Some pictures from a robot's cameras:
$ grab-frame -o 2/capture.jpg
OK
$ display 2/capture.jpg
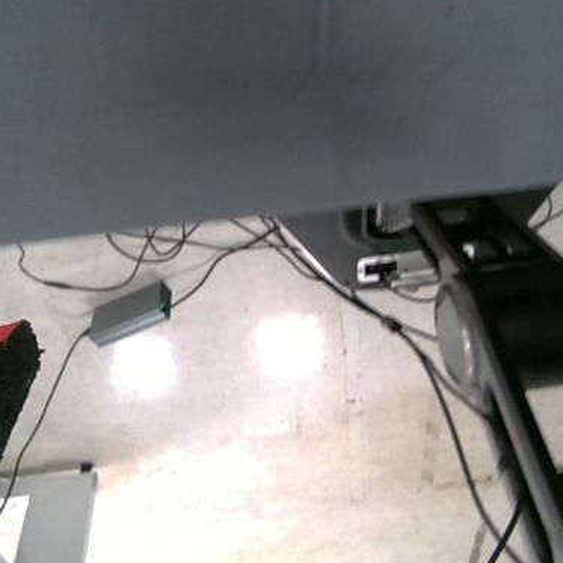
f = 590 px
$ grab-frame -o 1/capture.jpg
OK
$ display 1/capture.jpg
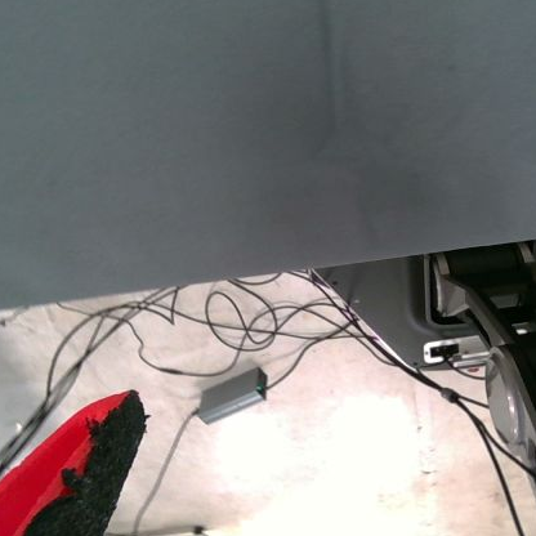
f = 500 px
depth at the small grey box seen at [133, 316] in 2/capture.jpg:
1.4 m
